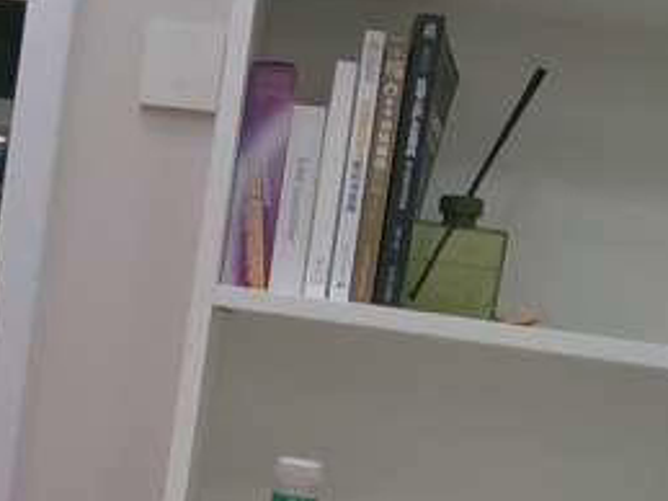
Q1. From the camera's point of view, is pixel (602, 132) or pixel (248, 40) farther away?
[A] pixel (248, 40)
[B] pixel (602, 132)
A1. [B] pixel (602, 132)

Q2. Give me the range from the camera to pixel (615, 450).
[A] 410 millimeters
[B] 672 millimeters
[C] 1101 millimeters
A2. [C] 1101 millimeters

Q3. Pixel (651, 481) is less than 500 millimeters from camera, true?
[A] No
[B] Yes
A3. [A] No

